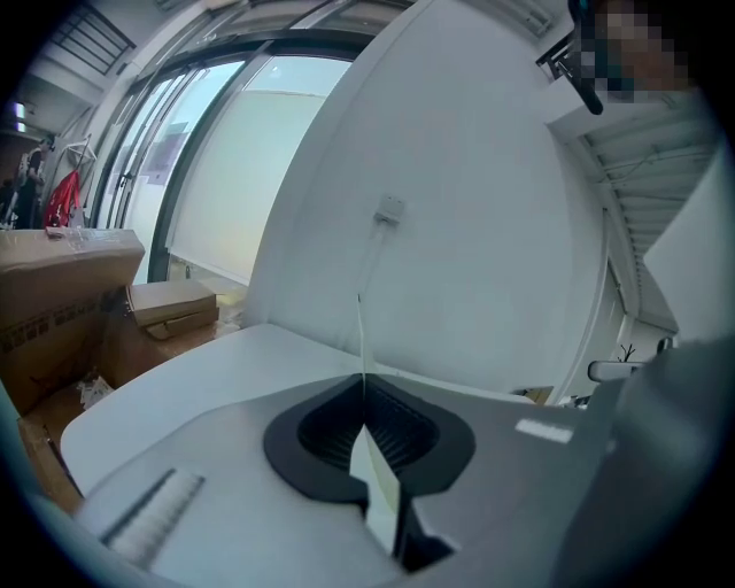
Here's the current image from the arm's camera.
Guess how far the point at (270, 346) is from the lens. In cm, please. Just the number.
43.1
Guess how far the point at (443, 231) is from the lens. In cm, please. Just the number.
56.5
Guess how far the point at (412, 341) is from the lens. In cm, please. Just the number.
60.8
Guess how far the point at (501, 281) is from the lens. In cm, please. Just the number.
61.3
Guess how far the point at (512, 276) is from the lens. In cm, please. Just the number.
61.7
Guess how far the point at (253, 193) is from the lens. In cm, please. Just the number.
76.6
